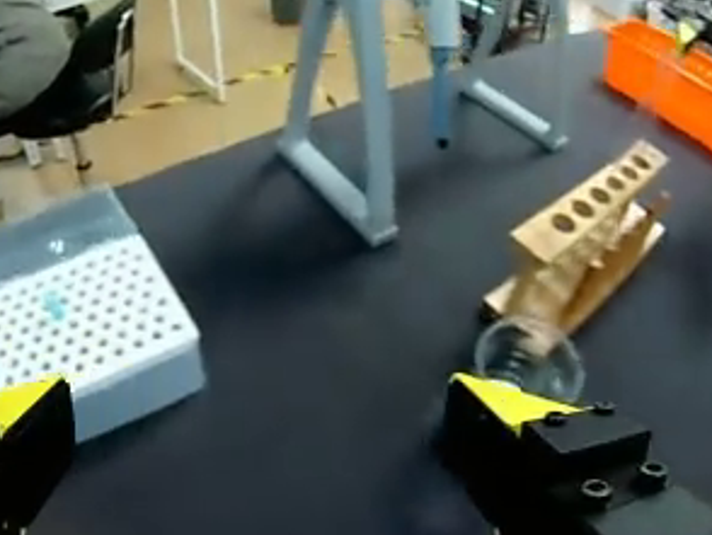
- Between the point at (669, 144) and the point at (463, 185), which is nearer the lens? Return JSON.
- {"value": "point at (463, 185)"}
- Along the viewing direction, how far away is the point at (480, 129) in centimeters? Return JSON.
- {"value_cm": 59.9}
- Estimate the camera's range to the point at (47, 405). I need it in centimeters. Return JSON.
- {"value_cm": 9.0}
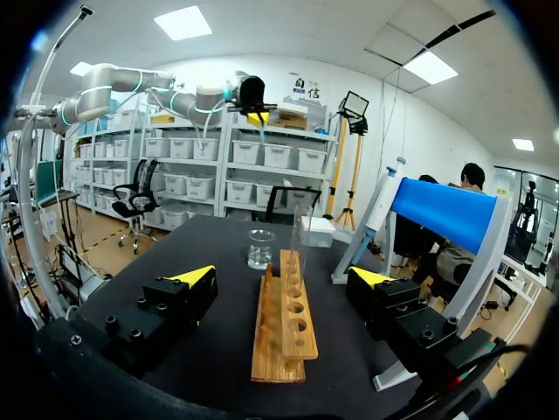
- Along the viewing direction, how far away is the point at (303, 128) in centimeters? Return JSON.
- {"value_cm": 188.1}
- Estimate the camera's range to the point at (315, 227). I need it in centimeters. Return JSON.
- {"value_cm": 59.0}
